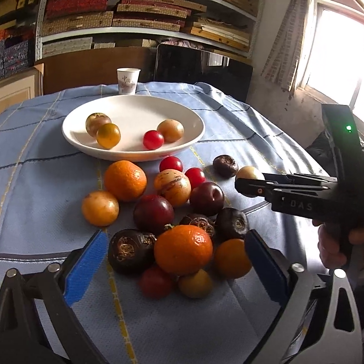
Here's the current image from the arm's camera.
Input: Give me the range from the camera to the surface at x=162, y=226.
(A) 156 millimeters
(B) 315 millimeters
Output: A
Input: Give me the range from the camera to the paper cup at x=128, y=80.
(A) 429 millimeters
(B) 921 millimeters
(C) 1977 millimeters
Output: A
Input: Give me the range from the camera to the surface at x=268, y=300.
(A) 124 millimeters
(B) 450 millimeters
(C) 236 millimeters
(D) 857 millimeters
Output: A
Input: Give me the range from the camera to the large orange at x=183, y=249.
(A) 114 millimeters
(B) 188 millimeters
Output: A
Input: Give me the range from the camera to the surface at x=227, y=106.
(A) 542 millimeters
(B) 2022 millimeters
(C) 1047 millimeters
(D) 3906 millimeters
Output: A
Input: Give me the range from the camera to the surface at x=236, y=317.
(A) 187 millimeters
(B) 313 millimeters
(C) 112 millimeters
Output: C
